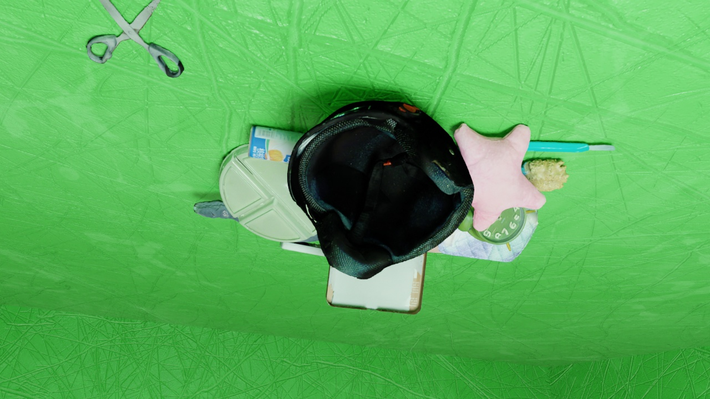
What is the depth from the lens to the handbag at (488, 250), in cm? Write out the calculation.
Edges: (435, 248), (537, 220)
True size across the view: about 22.1 cm
Size in the image = sqrt((537 - 435)^2 + (248 - 220)^2) = 106 px
Focal length: about 510 px
Depth = focal length * true size / size in the image = 510 * 22.1 / 106 = 106.3 cm
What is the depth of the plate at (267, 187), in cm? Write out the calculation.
Edges: (241, 145), (282, 242)
True size across the view: about 19.7 cm
Size in the image = sqrt((282 - 241)^2 + (242 - 145)^2) = 105 px
Depth = focal length * true size / size in the image = 510 * 19.7 / 105 = 95.7 cm
